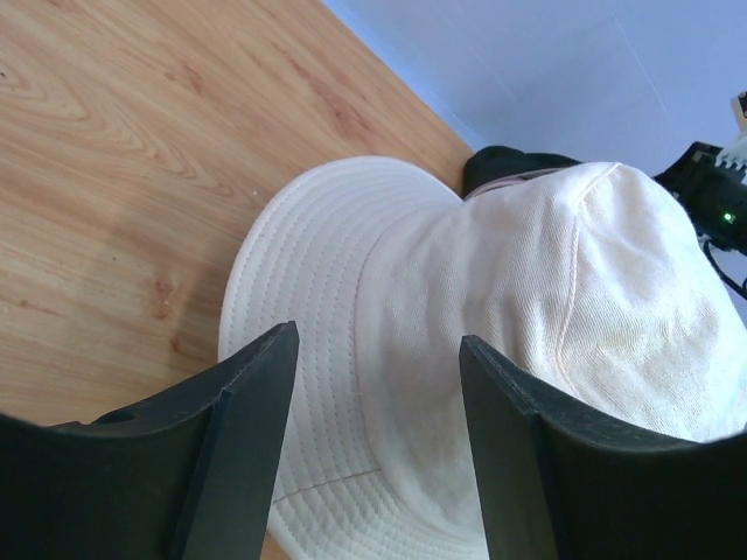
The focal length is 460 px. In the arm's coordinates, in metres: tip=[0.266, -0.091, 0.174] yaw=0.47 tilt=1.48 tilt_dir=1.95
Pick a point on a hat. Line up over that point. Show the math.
Hat: at (574, 267)
Spot straight below the gripper: (167, 429)
Offset right in the image ≈ 0.035 m
Offset up in the image ≈ 0.020 m
Image right, in the arm's axes = (cos(yaw), sin(yaw)) = (cos(0.47), sin(0.47)) = (0.892, 0.453)
Image up, in the arm's axes = (-sin(yaw), cos(yaw)) = (-0.453, 0.892)
Move = offset right × image right + offset up × image up = 0.035 × (0.892, 0.453) + 0.020 × (-0.453, 0.892) = (0.022, 0.034) m
Target = tip + move = (0.266, -0.091) + (0.022, 0.034) = (0.288, -0.057) m
Distance to move = √(0.022² + 0.034²) = 0.040 m
Already lined up (within 0.02 m)? 0.040 ≥ 0.02, so no
